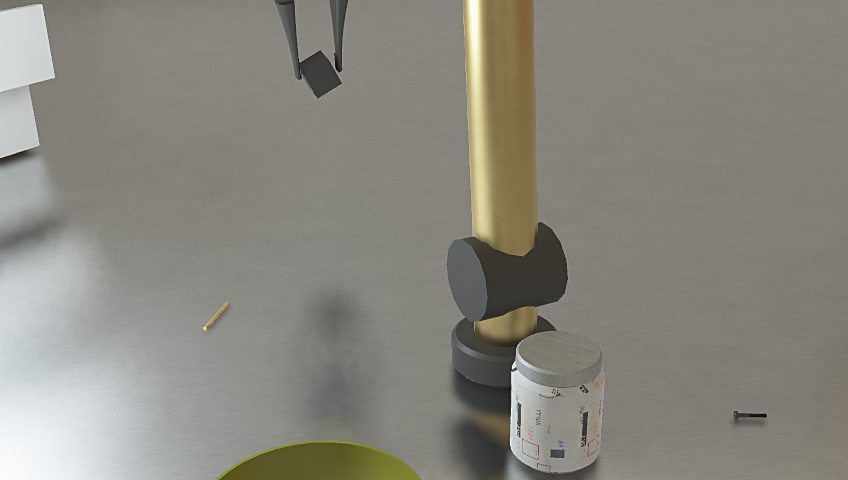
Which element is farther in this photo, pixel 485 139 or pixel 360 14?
pixel 360 14

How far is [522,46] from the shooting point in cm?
85.6

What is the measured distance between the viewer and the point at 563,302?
3.642 ft

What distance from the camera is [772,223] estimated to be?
131.0 centimetres

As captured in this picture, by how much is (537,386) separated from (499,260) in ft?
0.503

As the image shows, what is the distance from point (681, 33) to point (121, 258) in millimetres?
1660

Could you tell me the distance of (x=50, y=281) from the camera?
118.4 centimetres

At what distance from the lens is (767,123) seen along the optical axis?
172.4 cm

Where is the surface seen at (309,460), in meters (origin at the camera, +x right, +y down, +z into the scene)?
(-0.093, 0.180, 0.791)

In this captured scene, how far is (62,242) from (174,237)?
147 mm

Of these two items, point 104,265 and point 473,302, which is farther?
point 104,265

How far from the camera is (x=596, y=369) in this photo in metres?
0.795

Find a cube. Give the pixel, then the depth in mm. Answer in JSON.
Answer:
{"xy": [319, 74], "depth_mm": 1318}

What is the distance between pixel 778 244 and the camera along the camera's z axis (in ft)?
4.090

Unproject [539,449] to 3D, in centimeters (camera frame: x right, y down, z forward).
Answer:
(9.7, 17.5, 81.2)

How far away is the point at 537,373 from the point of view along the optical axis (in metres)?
0.788

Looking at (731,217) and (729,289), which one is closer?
(729,289)

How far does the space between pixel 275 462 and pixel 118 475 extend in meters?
0.151
